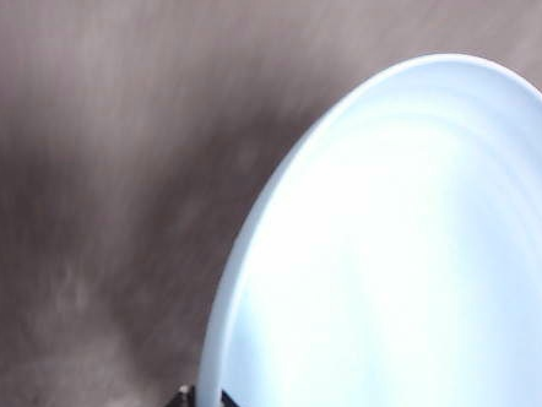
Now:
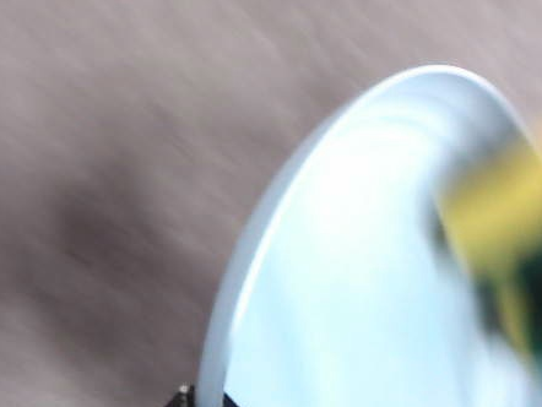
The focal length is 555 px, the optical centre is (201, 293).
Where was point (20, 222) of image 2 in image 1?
hidden
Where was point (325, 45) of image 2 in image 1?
out of view
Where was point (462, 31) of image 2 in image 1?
out of view
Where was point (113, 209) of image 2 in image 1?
hidden
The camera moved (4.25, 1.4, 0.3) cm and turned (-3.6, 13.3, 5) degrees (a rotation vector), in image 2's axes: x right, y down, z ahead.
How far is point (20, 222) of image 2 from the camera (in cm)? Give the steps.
Match in image 1: hidden, so can't triangulate
Depth by eye ~ 25.4 cm
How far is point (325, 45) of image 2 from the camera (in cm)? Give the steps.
Match in image 1: out of view, so can't triangulate
Depth by eye ~ 36.4 cm
